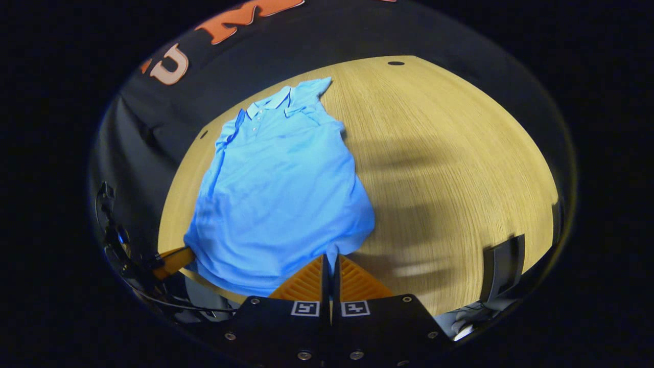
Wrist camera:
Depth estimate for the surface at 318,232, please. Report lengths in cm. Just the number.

16.1

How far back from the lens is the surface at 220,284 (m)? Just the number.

0.154

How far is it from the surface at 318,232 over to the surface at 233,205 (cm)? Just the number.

15.1

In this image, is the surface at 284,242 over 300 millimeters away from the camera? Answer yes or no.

No

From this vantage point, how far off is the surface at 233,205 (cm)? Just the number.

22.3

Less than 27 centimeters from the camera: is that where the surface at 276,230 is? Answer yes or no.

Yes

